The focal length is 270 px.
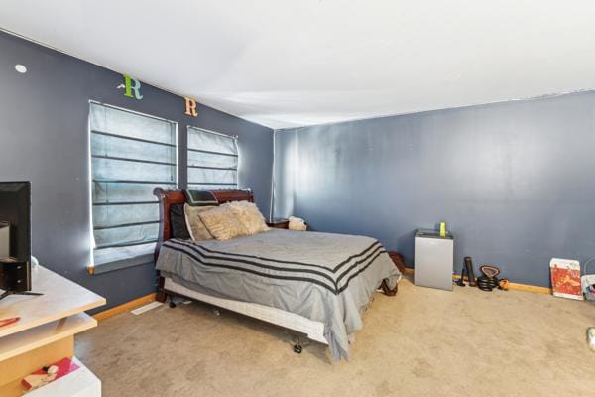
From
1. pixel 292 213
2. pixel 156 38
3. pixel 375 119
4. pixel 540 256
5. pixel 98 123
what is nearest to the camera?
pixel 156 38

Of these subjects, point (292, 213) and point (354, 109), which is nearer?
point (354, 109)

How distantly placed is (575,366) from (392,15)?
2766 mm

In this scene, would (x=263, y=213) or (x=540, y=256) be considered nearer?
(x=540, y=256)

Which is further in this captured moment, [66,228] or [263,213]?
[263,213]

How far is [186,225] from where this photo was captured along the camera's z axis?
9.75ft

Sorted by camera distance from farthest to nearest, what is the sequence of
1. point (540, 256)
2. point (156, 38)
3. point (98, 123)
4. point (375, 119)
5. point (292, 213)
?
point (292, 213), point (375, 119), point (540, 256), point (98, 123), point (156, 38)

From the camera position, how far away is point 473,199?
11.9ft

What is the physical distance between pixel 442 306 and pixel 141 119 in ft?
12.8

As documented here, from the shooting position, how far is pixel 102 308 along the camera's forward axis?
2.58 metres

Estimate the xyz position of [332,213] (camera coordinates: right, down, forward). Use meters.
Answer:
(0.61, 0.27, 4.66)

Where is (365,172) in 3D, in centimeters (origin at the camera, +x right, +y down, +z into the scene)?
(111, -43, 435)

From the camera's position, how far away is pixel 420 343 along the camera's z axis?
2.18 m

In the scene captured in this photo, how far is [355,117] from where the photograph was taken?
4.29 meters

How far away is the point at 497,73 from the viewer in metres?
2.66

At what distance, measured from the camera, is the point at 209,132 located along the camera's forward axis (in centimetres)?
380

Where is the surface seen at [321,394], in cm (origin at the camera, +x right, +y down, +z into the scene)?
(15, 121, 165)

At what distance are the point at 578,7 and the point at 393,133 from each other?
2.47 m

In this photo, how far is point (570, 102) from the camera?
3174mm

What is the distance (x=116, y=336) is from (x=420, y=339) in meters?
2.57

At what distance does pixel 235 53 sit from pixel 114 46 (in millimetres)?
989

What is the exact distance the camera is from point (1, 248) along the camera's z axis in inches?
44.0

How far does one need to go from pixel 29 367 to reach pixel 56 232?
5.04 feet
